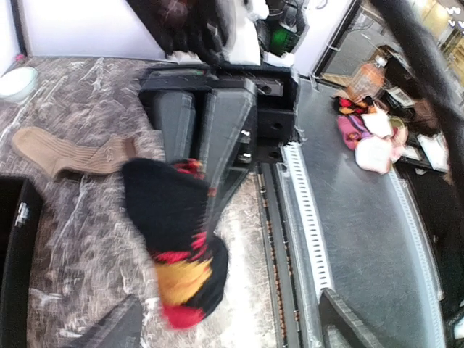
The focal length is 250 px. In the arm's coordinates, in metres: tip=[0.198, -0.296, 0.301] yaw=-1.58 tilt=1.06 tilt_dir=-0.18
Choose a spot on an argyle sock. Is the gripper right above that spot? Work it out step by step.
Argyle sock: pixel (167, 195)
Spot straight below the gripper: (177, 321)
Error right in the image ≈ -0.030 m
Error up in the image ≈ 0.037 m
Image right, in the arm's axes = (cos(yaw), sin(yaw)) = (cos(-1.58), sin(-1.58)) = (-0.009, -1.000)
Image up, in the arm's axes = (-sin(yaw), cos(yaw)) = (1.000, -0.009)
Move = error right × image right + error up × image up = -0.030 × (-0.009, -1.000) + 0.037 × (1.000, -0.009) = (0.037, 0.030) m
Target = tip + move = (0.198, -0.296) + (0.037, 0.030) = (0.235, -0.266) m
Length of the move = √(0.037² + 0.030²) = 0.048 m
Lined up (within 0.02 m)? 0.048 ≥ 0.02, so no
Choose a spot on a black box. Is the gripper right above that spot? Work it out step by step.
Black box: pixel (22, 203)
Spot straight below the gripper: (177, 321)
Error right in the image ≈ -0.251 m
Error up in the image ≈ 0.119 m
Image right, in the arm's axes = (cos(yaw), sin(yaw)) = (cos(-1.58), sin(-1.58)) = (-0.009, -1.000)
Image up, in the arm's axes = (-sin(yaw), cos(yaw)) = (1.000, -0.009)
Move = error right × image right + error up × image up = -0.251 × (-0.009, -1.000) + 0.119 × (1.000, -0.009) = (0.121, 0.250) m
Target = tip + move = (0.198, -0.296) + (0.121, 0.250) = (0.319, -0.046) m
Length of the move = √(0.121² + 0.250²) = 0.278 m
Lined up (within 0.02 m)? 0.278 ≥ 0.02, so no
